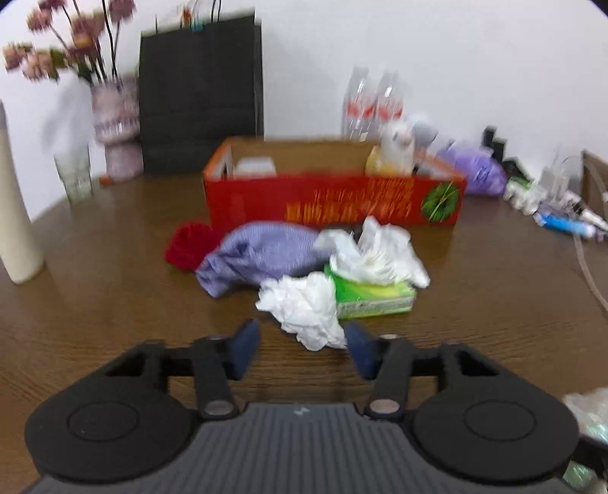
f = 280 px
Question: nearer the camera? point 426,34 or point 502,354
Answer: point 502,354

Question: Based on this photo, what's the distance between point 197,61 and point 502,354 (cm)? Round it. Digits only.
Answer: 61

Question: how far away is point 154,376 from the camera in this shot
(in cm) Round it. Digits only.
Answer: 7

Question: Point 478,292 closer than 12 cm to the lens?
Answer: Nope.

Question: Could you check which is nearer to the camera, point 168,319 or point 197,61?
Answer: point 168,319

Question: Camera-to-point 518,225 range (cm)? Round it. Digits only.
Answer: 37

